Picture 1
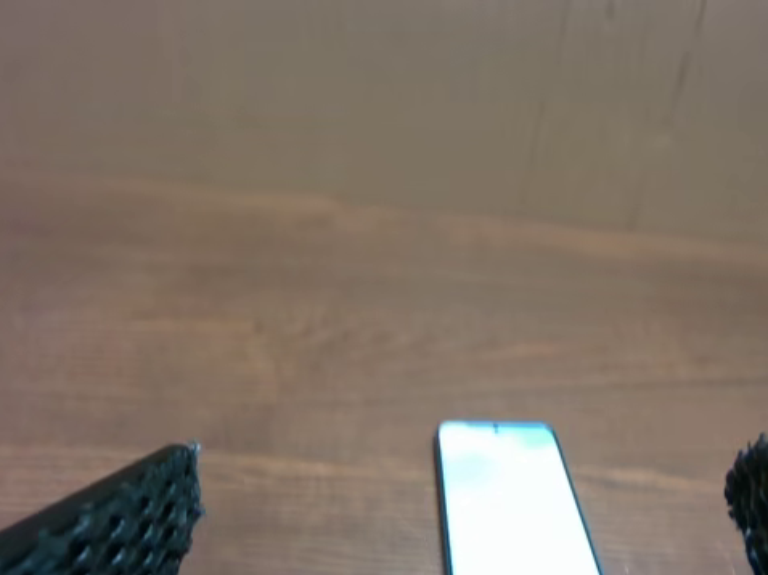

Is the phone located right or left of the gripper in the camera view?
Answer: Right
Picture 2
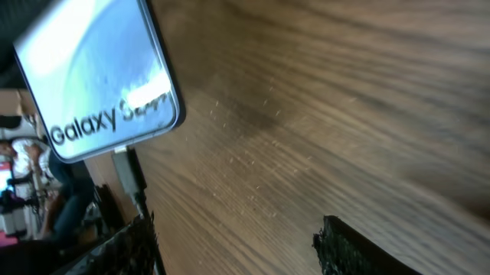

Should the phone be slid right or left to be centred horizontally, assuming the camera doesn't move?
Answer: Right
